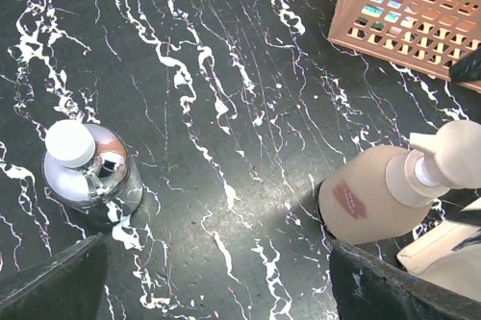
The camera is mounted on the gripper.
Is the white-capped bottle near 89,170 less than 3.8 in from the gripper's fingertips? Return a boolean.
False
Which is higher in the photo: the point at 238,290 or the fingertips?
The fingertips
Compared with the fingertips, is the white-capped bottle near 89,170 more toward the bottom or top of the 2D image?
Top
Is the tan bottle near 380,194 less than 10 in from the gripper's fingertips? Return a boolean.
True
